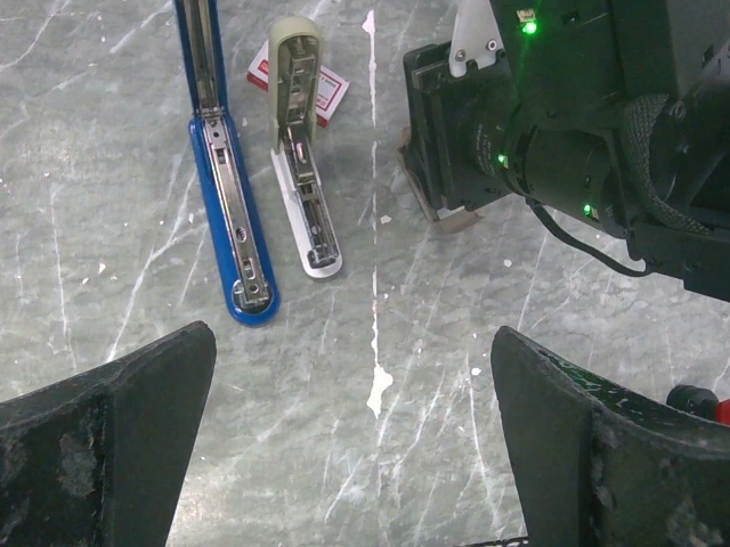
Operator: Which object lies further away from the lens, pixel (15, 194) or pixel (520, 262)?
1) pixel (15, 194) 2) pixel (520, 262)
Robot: 2
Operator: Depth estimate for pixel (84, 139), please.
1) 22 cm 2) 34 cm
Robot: 2
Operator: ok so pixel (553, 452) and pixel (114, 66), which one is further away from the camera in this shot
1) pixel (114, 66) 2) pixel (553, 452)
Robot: 1
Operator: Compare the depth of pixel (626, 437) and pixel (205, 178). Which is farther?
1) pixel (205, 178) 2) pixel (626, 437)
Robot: 1
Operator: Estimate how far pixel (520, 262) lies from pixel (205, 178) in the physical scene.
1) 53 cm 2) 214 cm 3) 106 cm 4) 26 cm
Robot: 4
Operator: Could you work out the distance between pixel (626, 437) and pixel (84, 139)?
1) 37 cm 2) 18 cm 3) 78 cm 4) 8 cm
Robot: 1
